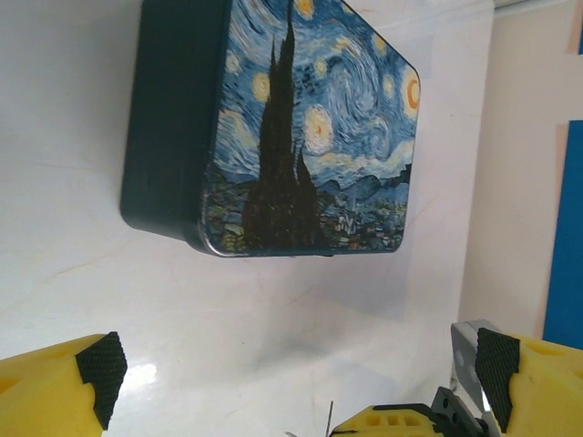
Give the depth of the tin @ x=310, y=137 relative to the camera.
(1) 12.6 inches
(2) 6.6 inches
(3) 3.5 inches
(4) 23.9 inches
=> 2
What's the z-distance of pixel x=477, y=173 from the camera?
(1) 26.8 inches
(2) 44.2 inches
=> 1
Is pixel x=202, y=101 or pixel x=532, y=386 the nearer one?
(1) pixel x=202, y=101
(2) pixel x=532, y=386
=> 2
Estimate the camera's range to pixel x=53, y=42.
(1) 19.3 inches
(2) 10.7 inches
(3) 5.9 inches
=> 3
